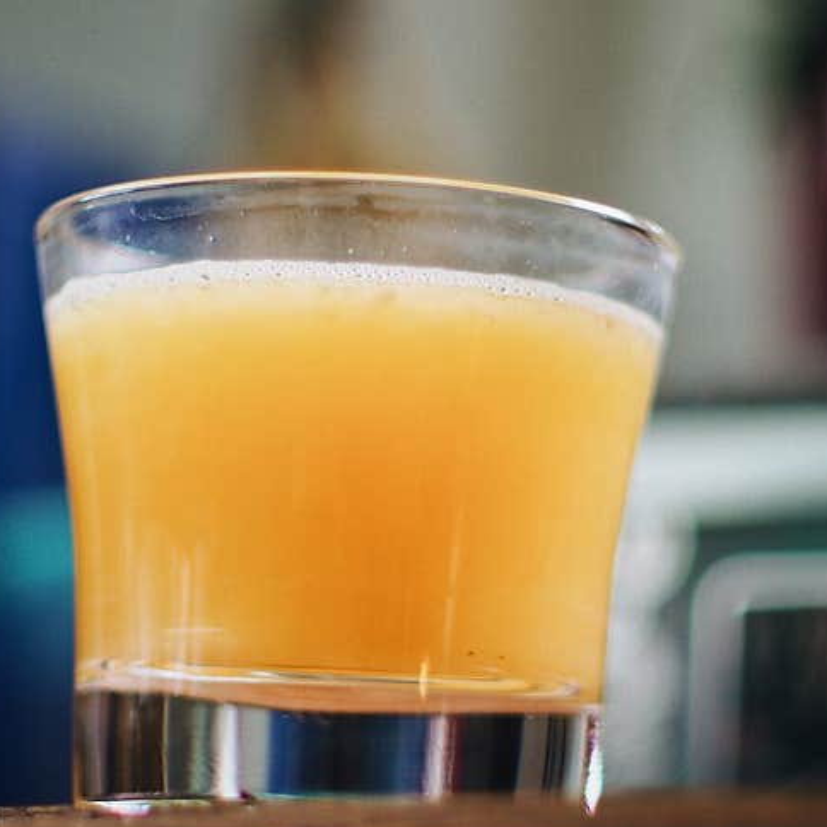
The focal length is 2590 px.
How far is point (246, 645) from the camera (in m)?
0.340
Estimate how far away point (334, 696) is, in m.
0.333
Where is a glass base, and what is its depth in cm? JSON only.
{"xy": [320, 754], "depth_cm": 32.4}
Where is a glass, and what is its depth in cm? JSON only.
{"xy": [346, 480], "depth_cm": 34.5}
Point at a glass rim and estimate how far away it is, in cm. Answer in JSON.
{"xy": [405, 180], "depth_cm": 34.3}
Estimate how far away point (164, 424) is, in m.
0.356
